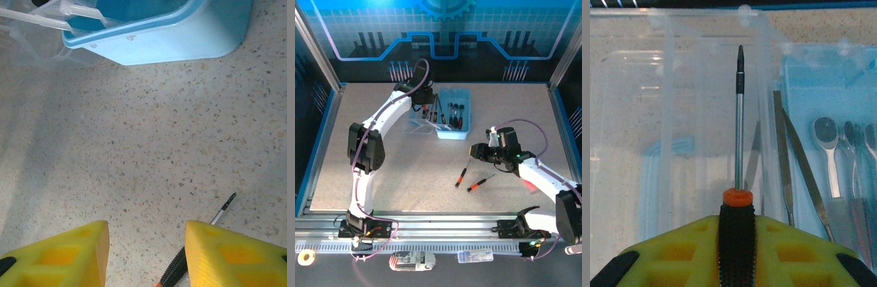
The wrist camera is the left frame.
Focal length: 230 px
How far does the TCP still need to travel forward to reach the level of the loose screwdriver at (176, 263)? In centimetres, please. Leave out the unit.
5.4
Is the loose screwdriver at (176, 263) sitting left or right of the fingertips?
right
